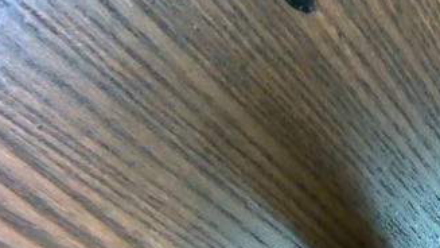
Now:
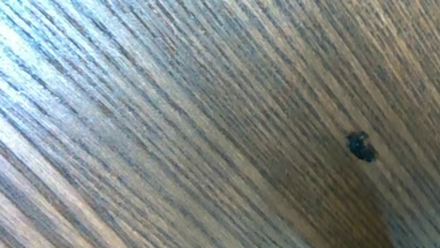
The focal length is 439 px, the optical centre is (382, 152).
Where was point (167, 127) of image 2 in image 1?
out of view
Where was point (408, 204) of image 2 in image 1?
[361, 73]
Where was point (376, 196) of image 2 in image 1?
[318, 61]
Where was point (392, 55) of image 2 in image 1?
out of view
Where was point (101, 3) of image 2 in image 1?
out of view
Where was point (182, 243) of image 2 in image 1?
[64, 126]
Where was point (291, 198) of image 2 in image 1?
[206, 64]
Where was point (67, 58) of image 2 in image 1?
out of view
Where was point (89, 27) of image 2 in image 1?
out of view
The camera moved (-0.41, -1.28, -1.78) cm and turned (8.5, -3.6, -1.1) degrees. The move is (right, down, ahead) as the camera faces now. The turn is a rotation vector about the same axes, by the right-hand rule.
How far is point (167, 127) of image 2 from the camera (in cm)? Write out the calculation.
Match in image 1: out of view, so can't triangulate
Depth ≈ 7.7 cm
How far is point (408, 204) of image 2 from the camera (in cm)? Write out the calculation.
Match in image 1: (361, 73)
Lens distortion: small
Without the rotation = (361, 73) rotated by (-8.5, 3.6, 1.1) degrees = (390, 139)
Parallax in y = 139 - 204 = -65 px
Pixels from centre = 139 - 152 = -13 px
Depth = (focal length * move down - pixels from centre * move ahead) / parallax = (439 * (-1.28) - (-13) * (-1.78)) / (-65) = (-561.92 - 23.14) / (-65) = -585.06 / (-65) = 9.0 cm
